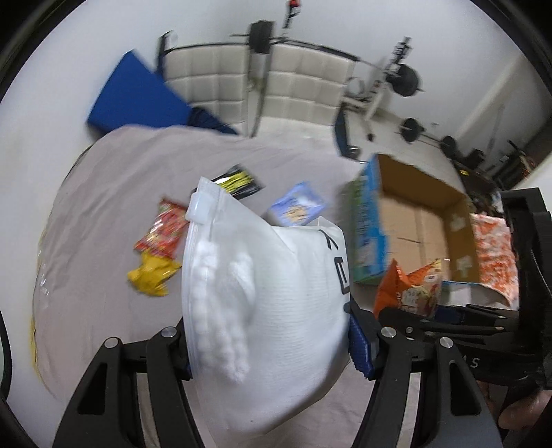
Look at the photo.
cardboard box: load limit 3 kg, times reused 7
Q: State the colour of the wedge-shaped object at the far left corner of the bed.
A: blue
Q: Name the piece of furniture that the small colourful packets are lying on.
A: a bed
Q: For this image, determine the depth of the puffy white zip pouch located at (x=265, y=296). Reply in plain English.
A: 82 millimeters from the camera.
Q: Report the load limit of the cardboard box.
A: 3 kg
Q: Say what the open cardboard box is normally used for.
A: storing or carrying things
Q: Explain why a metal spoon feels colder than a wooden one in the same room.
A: Metal conducts heat away from your hand faster than wood does.
